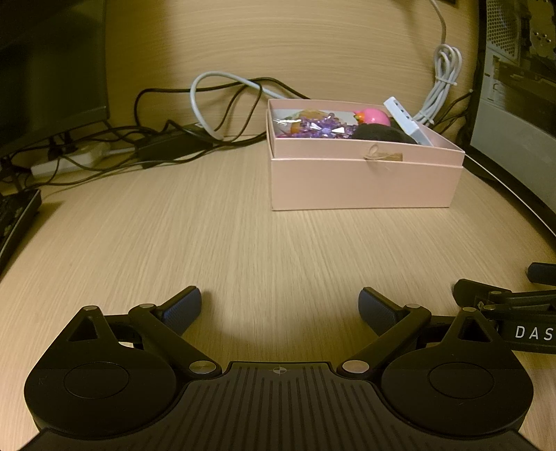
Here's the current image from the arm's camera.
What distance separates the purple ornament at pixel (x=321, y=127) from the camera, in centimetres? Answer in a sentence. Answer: Seen from the camera, the purple ornament at pixel (x=321, y=127) lies at a depth of 25.5 centimeters.
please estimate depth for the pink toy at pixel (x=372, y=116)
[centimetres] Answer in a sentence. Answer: The camera's distance to the pink toy at pixel (x=372, y=116) comes out to 29.1 centimeters.
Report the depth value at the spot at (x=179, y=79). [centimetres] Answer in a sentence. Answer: In camera coordinates, the spot at (x=179, y=79) has a depth of 34.4 centimeters.
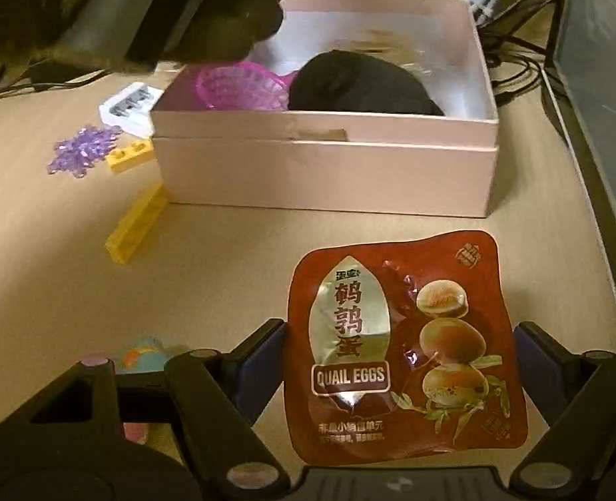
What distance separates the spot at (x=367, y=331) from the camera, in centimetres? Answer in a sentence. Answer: Seen from the camera, the spot at (x=367, y=331) lies at a depth of 12.9 centimeters.
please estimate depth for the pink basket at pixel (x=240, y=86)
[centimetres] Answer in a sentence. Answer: The camera's distance to the pink basket at pixel (x=240, y=86) comes out to 33.6 centimeters.
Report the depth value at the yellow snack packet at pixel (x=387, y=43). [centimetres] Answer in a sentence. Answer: In camera coordinates, the yellow snack packet at pixel (x=387, y=43) has a depth of 37.2 centimeters.
